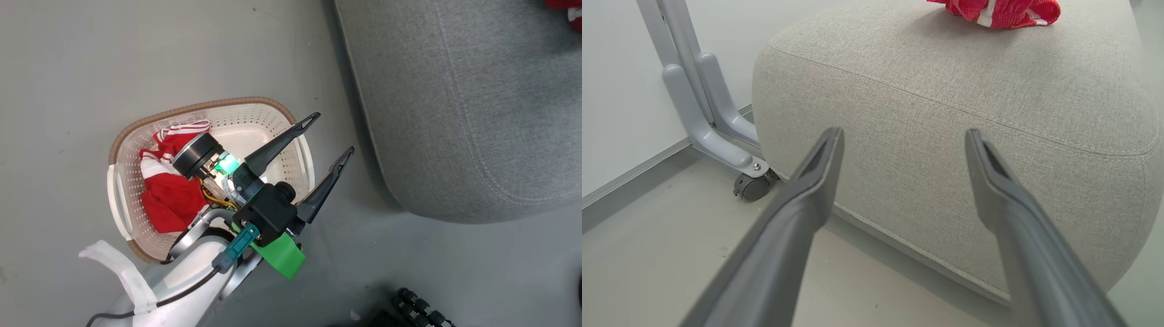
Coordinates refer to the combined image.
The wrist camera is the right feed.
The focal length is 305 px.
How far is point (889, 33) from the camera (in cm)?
41.2
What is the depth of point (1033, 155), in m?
0.290
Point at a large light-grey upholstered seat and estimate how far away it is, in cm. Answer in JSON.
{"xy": [963, 112], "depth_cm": 31.6}
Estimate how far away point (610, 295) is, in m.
0.435
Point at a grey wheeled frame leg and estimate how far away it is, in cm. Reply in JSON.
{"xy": [694, 116], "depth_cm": 61.6}
